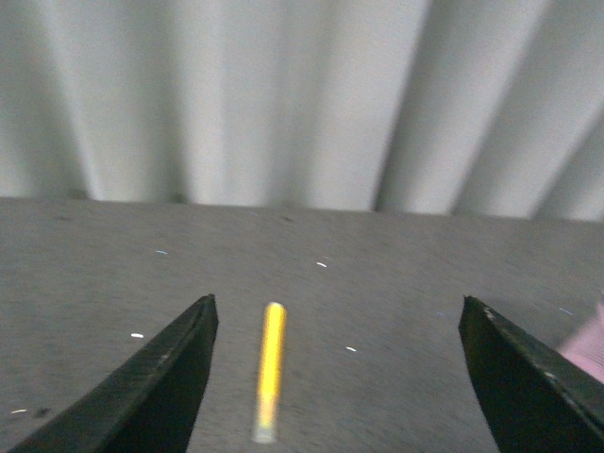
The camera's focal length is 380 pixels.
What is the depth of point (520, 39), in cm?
45.7
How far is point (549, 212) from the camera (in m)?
0.644
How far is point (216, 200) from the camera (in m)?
0.534
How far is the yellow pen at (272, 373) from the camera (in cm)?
34.7
